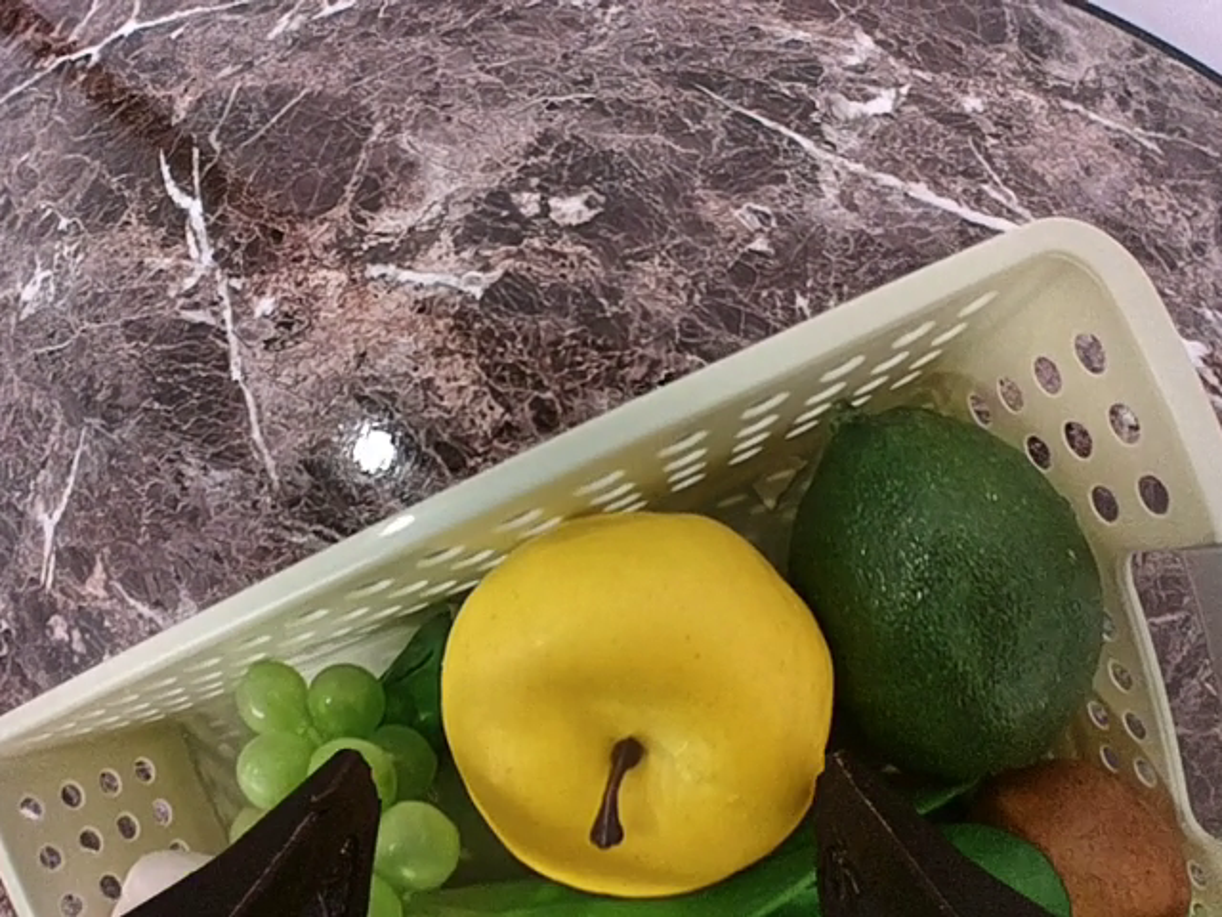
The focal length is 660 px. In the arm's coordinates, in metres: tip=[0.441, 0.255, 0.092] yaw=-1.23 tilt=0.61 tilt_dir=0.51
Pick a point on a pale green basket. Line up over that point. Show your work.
Pale green basket: at (121, 755)
Spot straight below the gripper: (600, 781)
Gap right in the picture ≈ -0.157 m
Gap up in the picture ≈ -0.030 m, after correcting for the viewing angle (in raw pixels, the point is above the landing spot)
Picture right, in the arm's axes = (cos(yaw), sin(yaw)) = (cos(-1.23), sin(-1.23)) = (0.334, -0.942)
Picture up, in the arm's axes = (-sin(yaw), cos(yaw)) = (0.942, 0.334)
Move = gap right * picture right + gap up * picture up = -0.157 * (0.334, -0.942) + (-0.030) * (0.942, 0.334) = (-0.081, 0.138) m
New position = tip + move = (0.441, 0.255) + (-0.081, 0.138) = (0.360, 0.393) m
Distance to move = sqrt((-0.081)^2 + 0.138^2) = 0.160 m
Already lined up (within 0.02 m)? 0.160 >= 0.02, so no
